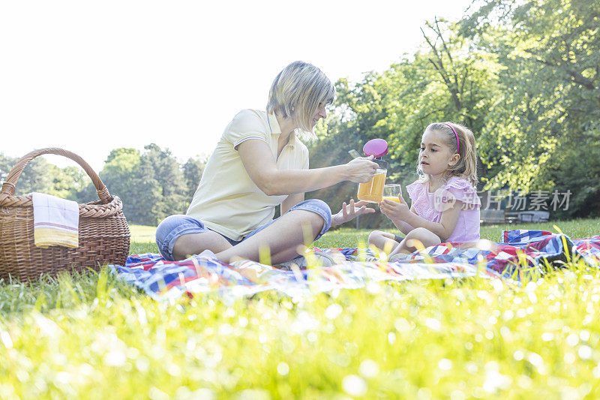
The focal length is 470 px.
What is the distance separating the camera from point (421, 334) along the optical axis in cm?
116

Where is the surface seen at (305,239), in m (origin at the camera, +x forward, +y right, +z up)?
(2.54, 0.03, -0.21)

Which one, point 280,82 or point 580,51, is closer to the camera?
point 280,82

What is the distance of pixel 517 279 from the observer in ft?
6.23

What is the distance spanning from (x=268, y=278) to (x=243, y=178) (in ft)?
3.28

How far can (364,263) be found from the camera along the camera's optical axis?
2062mm

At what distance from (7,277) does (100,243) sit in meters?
0.44

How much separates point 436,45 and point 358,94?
24.2 ft

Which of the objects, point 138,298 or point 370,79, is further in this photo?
point 370,79

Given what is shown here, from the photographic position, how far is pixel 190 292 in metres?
1.63

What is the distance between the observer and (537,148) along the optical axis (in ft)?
42.8

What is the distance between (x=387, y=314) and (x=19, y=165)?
6.55 feet

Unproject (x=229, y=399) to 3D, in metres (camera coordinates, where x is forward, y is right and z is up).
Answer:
(0.81, -0.12, -0.34)

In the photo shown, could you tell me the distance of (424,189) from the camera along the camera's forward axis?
3477 mm

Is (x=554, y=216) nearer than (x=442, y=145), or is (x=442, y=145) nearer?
(x=442, y=145)

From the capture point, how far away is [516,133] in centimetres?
1299

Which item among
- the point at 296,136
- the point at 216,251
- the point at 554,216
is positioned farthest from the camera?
the point at 554,216

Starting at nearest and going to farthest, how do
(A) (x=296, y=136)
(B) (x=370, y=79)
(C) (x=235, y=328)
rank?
(C) (x=235, y=328), (A) (x=296, y=136), (B) (x=370, y=79)

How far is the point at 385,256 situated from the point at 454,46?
16307 millimetres

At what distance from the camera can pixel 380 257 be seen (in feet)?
6.96

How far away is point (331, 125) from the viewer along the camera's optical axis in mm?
24812

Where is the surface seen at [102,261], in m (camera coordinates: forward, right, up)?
(2.49, -1.04, -0.32)

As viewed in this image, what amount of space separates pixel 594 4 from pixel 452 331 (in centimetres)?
1304
